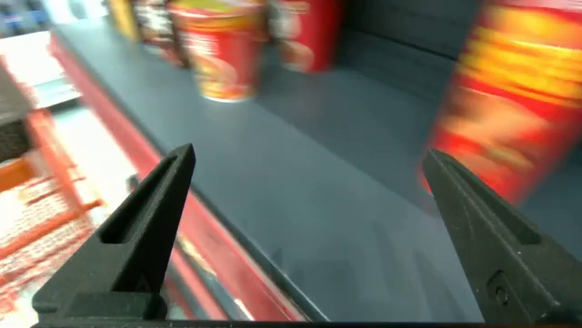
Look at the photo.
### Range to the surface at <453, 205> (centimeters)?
approx. 10.2 cm

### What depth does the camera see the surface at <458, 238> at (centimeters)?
approx. 9.9 cm

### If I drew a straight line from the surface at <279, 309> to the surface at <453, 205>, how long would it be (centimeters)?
approx. 16.9 cm

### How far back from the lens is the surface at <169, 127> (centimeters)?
approx. 35.1 cm

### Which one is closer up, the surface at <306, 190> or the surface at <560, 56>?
the surface at <560, 56>

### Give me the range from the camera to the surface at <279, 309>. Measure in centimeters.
approx. 22.6 cm

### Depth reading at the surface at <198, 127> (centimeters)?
approx. 35.0 cm

